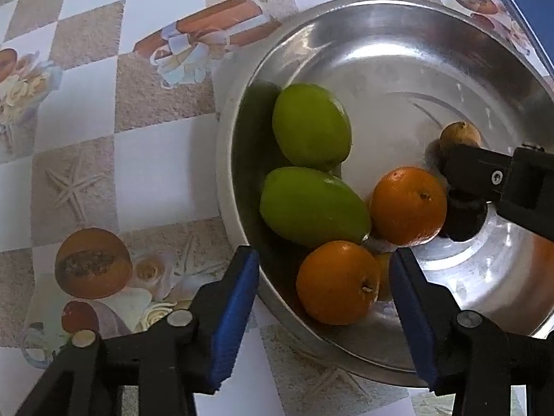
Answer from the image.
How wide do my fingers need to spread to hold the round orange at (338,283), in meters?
0.035
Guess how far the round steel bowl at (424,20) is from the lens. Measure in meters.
0.216
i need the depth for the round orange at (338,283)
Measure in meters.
0.130
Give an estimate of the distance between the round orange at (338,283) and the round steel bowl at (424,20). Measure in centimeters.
18.5
